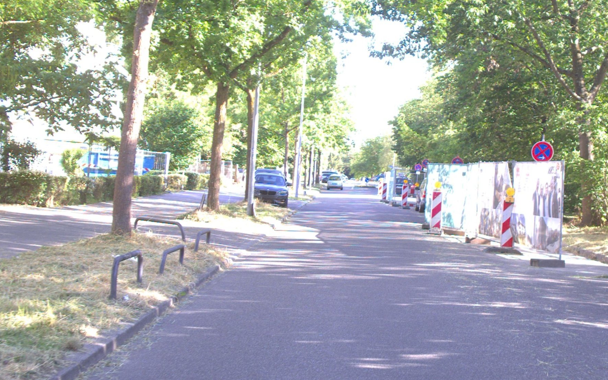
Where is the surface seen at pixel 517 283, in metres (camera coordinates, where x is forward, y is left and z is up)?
(17.36, -3.16, -1.38)

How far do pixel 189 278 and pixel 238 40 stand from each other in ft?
52.2

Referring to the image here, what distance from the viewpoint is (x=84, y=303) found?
36.4 feet

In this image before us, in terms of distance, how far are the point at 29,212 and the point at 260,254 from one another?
7491 millimetres

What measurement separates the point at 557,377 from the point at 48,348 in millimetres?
3977

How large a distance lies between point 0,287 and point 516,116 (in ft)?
128

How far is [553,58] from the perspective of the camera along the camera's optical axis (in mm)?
43206

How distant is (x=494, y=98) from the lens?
159 feet

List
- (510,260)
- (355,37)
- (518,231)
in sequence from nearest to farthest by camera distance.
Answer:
(510,260), (518,231), (355,37)

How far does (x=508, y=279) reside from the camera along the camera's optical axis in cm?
1801

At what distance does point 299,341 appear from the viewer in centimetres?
1077

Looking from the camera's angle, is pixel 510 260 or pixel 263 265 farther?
pixel 510 260

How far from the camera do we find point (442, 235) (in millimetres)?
30932

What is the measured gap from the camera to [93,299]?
38.4 ft

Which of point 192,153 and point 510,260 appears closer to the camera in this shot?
point 510,260

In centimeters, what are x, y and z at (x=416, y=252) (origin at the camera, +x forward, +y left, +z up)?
(2357, -226, -125)

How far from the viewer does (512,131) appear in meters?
48.2

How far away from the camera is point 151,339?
1073 cm

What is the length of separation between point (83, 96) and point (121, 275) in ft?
78.5

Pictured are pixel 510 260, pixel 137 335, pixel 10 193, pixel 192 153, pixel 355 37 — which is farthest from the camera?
pixel 192 153

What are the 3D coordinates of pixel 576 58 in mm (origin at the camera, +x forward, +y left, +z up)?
(42679, -9902, 4756)

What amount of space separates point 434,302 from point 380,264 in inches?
238
